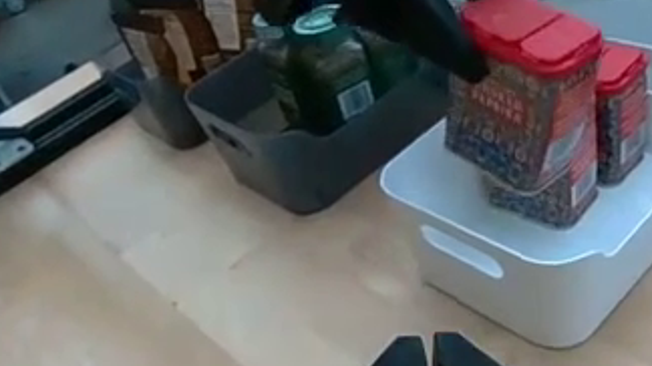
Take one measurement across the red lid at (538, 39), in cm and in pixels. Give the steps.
Actual size ≈ 6.7 cm
Opposite edges: (467, 6), (587, 62)
Size in pixels = sqrt((587 - 467)^2 + (62 - 6)^2) = 132 px
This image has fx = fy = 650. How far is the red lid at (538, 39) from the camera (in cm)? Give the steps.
Distance = focal length * actual size / size in pixels = 650 * 6.7 / 132 = 33.0 cm
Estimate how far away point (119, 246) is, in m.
0.545
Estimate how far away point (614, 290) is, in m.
0.364
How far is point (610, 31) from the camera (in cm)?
219.7
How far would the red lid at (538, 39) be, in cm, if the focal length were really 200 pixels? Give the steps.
Distance = focal length * actual size / size in pixels = 200 * 6.7 / 132 = 10.2 cm
